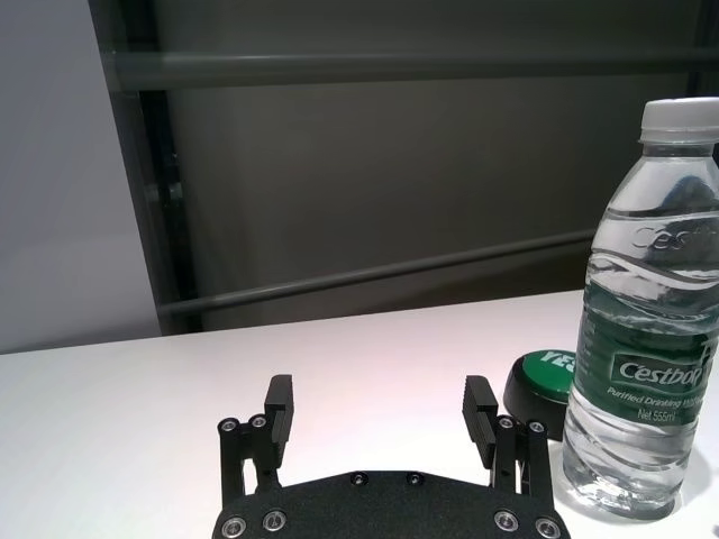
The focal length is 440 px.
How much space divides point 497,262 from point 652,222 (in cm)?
89.8

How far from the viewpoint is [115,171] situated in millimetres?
453

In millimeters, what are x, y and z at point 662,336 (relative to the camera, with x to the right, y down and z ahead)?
(145, 32, 207)

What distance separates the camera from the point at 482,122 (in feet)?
3.12

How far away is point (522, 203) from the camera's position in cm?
104.6

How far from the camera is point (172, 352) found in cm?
44.4

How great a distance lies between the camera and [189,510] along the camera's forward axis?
0.830 ft

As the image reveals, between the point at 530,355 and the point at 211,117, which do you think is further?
the point at 211,117

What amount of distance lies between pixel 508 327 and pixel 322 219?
0.53 m

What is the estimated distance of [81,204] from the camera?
17.85 inches

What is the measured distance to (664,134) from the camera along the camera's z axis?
0.20m

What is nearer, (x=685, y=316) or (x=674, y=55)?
(x=685, y=316)

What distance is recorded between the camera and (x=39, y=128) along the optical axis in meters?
0.42

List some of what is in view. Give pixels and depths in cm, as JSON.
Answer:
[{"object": "bottle", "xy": [644, 337], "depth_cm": 21.1}]

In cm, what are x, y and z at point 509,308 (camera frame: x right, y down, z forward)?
(17.4, 4.5, 49.9)

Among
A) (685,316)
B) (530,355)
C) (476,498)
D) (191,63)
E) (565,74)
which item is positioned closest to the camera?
(476,498)

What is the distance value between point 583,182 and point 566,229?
12.1 cm

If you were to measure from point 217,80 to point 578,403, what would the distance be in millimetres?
540
